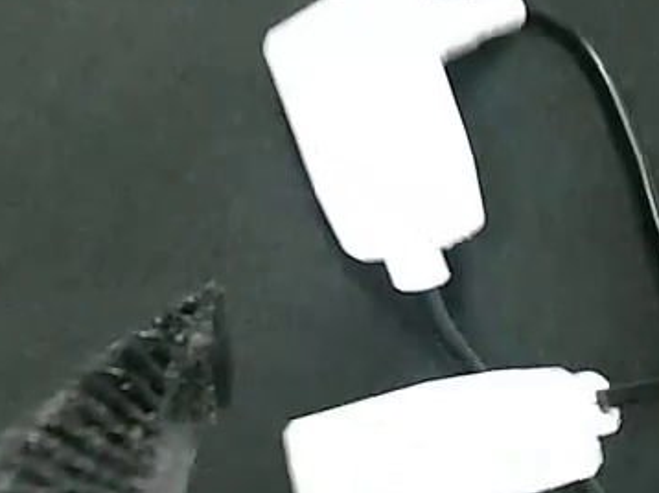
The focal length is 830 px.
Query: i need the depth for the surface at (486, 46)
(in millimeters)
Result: The depth is 186mm.
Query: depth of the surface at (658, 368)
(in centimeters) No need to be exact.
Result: Estimated at 18cm.
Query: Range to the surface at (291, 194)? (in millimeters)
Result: Its depth is about 175mm.
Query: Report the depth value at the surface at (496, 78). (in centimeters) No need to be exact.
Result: Somewhere near 19cm.
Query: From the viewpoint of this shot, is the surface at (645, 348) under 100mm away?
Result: No
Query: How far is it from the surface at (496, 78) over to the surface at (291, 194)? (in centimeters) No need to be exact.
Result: Just about 5cm.
